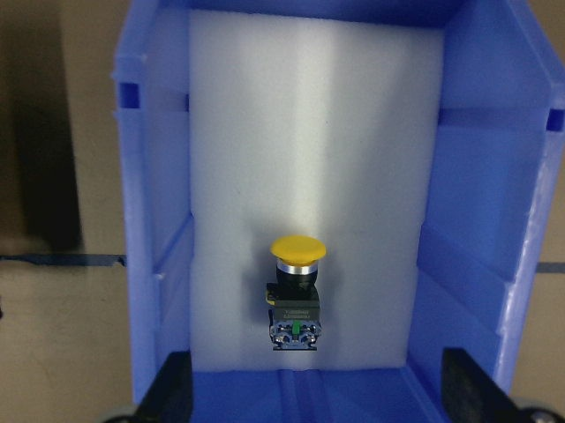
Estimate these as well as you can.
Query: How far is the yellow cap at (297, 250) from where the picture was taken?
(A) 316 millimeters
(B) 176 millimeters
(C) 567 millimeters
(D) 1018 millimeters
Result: A
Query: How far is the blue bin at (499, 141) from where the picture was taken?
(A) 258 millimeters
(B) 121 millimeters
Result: A
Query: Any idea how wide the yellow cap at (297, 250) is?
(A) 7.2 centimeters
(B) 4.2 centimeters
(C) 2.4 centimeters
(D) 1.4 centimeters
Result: B
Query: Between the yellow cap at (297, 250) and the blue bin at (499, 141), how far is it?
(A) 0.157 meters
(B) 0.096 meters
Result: A
